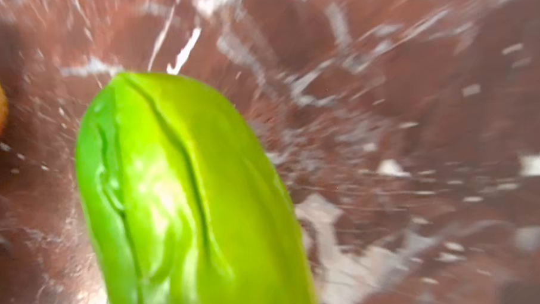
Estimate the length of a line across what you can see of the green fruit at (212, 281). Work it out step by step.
Real size ~ 3.7 cm
Edges: (108, 296), (308, 268)
Size in pixels = sqrt((308 - 108)**2 + (296 - 268)**2) = 202 px
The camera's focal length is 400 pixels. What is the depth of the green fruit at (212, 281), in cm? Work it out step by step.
Distance = focal length * real size / size in pixels = 400 * 3.7 / 202 = 7.3 cm
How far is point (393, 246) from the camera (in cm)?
13.8
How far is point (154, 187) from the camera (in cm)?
7.1
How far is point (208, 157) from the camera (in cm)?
7.3
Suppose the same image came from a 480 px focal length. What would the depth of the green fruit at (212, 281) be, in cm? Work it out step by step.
Distance = focal length * real size / size in pixels = 480 * 3.7 / 202 = 8.8 cm
